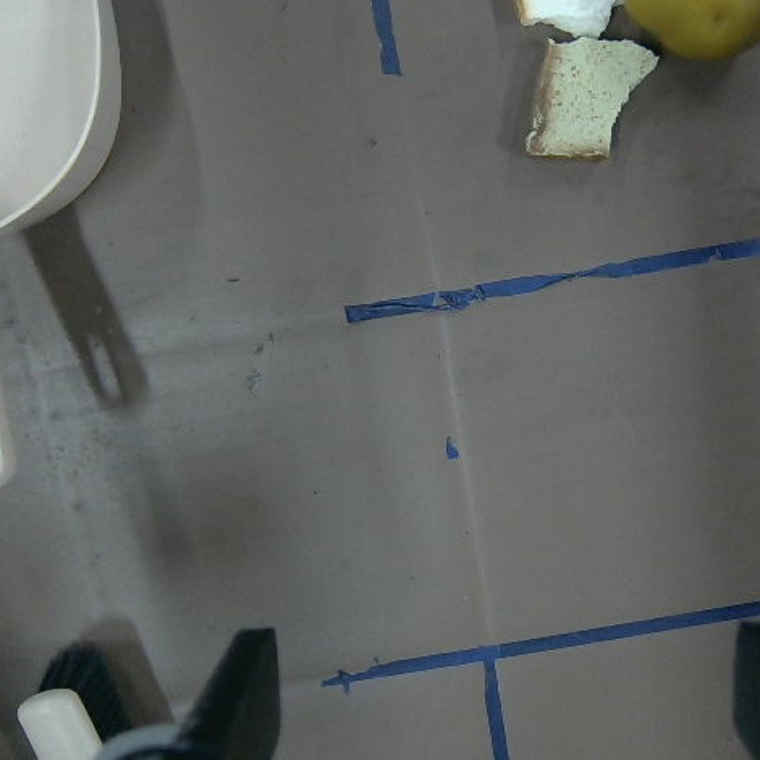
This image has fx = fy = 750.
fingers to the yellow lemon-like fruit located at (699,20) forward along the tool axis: 0.263 meters
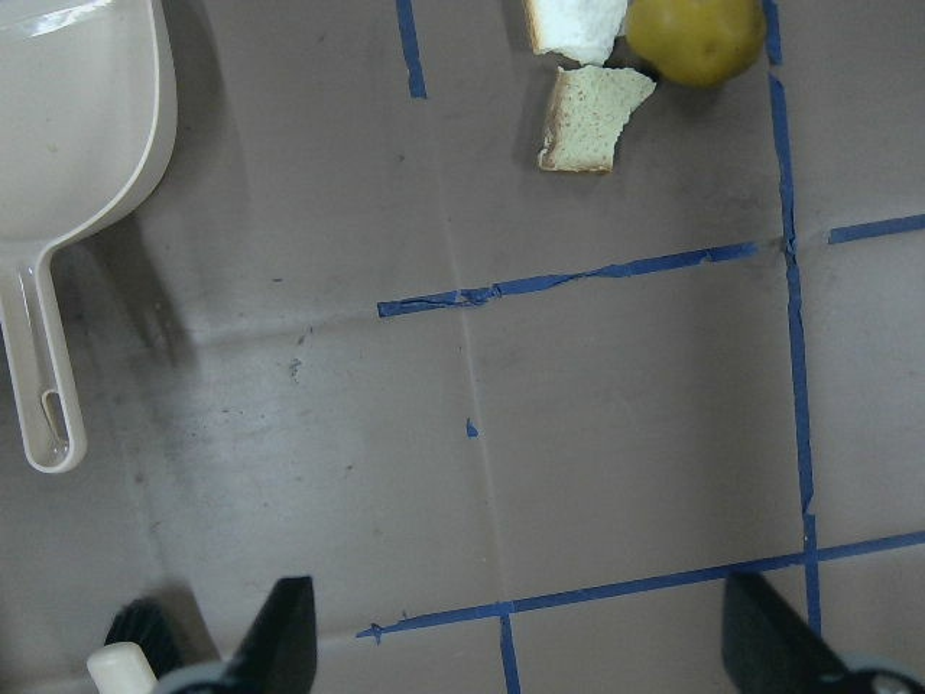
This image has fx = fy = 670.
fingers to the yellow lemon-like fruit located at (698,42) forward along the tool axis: 0.260 meters
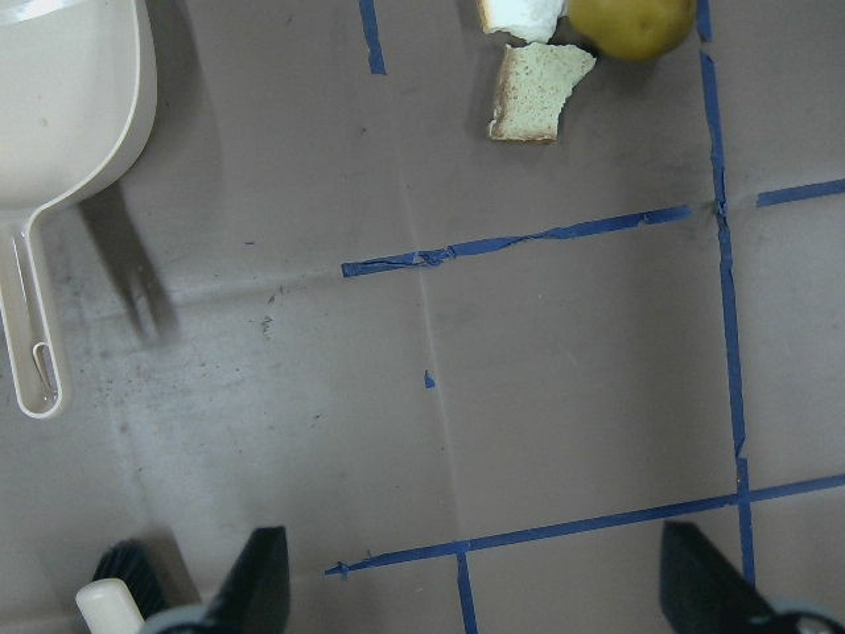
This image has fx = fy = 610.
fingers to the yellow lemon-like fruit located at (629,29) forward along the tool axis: 0.263 meters
